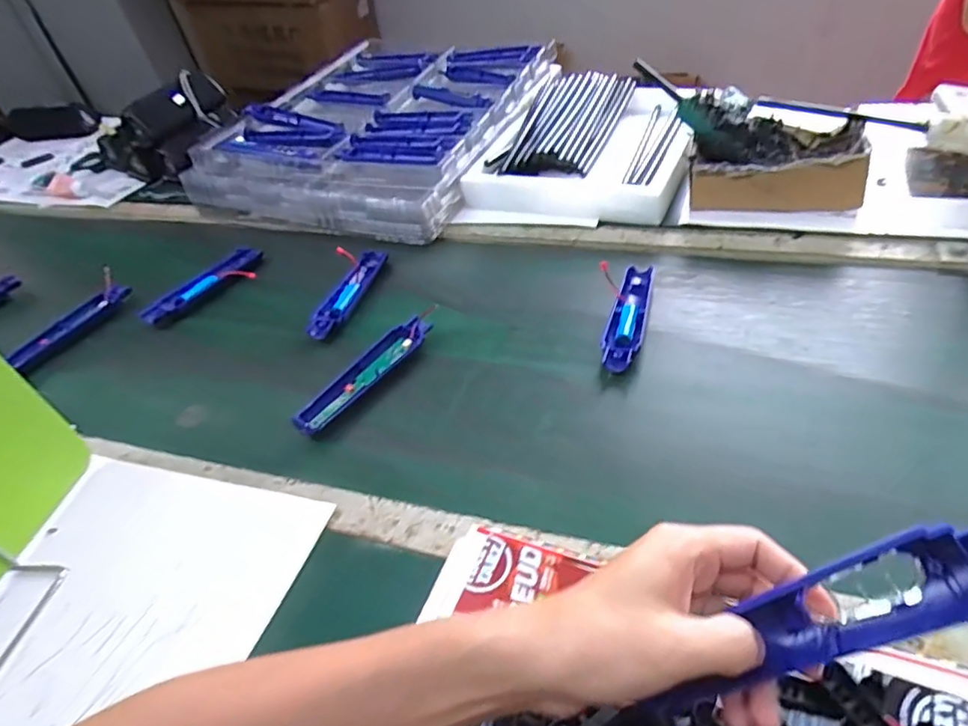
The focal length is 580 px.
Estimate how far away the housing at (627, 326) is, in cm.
61.8
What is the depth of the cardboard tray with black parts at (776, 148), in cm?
76.0
